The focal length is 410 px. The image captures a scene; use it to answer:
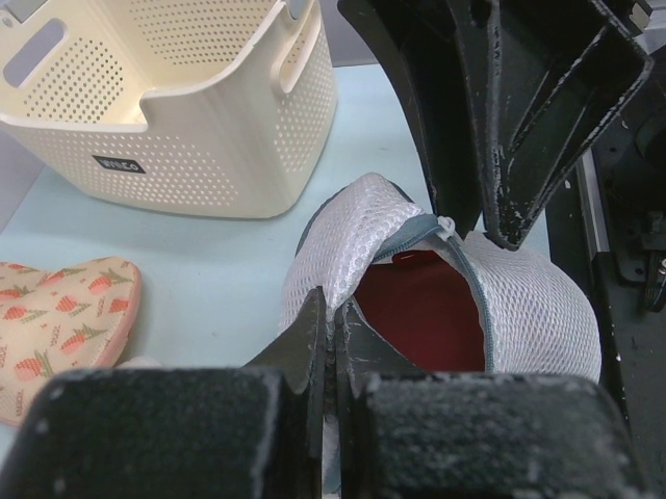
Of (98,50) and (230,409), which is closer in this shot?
(230,409)

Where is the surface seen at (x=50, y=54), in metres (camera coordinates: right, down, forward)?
(-0.366, -0.253, 0.515)

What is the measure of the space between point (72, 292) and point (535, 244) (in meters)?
0.479

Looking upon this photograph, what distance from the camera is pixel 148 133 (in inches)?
14.19

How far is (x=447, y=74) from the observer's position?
175 mm

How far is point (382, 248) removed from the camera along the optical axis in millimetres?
143

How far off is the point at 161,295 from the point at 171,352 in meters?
0.072

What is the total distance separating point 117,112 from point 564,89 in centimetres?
64.2

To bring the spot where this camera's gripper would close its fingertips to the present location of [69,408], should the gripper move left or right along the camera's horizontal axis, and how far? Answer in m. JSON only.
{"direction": "left", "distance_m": 0.020}

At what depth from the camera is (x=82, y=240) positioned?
52.3 centimetres

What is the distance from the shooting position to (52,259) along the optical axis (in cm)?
51.8

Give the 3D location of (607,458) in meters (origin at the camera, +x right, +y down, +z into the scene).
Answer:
(0.020, 0.016, 0.030)

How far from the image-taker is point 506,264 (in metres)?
0.171

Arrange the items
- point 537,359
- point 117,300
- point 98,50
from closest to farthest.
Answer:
point 537,359
point 117,300
point 98,50

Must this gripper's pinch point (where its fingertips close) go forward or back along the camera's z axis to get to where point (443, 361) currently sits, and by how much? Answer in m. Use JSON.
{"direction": "forward", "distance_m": 0.028}

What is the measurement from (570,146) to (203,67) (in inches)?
23.13

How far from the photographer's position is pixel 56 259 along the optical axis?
517 mm

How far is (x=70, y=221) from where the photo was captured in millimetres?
546

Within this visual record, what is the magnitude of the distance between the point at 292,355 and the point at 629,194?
403mm

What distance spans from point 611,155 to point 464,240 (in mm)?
340

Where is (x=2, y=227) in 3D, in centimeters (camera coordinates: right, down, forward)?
(-46.9, -3.5, 56.4)

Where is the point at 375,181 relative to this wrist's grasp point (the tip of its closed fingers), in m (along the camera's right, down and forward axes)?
(0.016, -0.045, 0.004)

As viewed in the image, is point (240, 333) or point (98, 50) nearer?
point (240, 333)

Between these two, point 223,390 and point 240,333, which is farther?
point 240,333

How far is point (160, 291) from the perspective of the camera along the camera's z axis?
0.457 meters

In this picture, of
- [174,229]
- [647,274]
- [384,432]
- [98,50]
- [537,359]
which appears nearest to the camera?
[384,432]

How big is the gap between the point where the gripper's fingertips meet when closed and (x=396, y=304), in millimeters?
50
